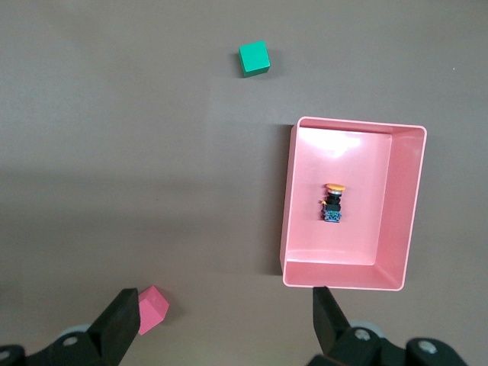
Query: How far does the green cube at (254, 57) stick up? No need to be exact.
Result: approximately 5 centimeters
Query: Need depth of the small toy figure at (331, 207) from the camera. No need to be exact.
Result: approximately 63 centimeters
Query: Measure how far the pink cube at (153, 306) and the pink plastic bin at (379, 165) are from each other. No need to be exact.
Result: approximately 57 centimeters
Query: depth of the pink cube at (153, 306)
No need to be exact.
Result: approximately 61 centimeters
